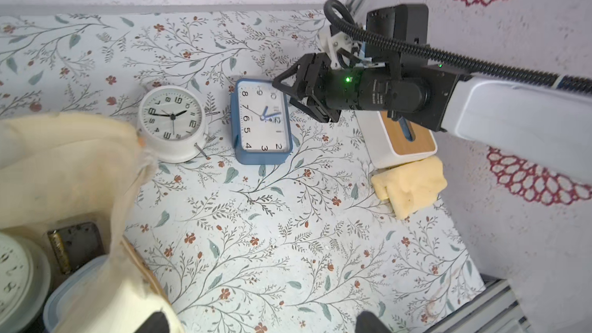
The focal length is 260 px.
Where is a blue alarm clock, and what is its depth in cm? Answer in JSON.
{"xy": [262, 118], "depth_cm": 46.8}
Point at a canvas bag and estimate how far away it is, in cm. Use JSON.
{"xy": [31, 172], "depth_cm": 23.6}
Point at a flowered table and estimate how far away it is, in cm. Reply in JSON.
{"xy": [274, 249], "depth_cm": 43.4}
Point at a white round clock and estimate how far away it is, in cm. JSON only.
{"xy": [172, 116], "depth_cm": 41.0}
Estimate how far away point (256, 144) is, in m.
0.446
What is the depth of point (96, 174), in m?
0.273
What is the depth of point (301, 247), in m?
0.448
